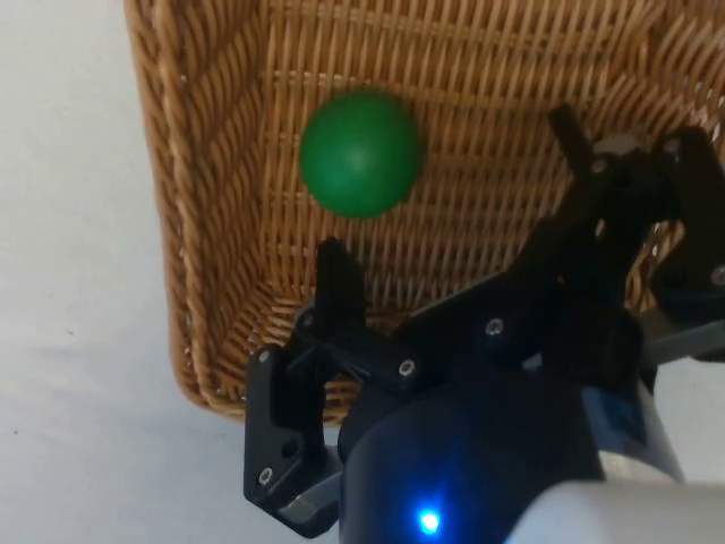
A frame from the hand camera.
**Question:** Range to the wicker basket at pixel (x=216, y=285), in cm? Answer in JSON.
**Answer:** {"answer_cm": 27.0}

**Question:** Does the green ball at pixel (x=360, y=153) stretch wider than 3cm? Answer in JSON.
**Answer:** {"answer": true}

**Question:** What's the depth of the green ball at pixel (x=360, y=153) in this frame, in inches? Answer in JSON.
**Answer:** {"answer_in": 9.3}

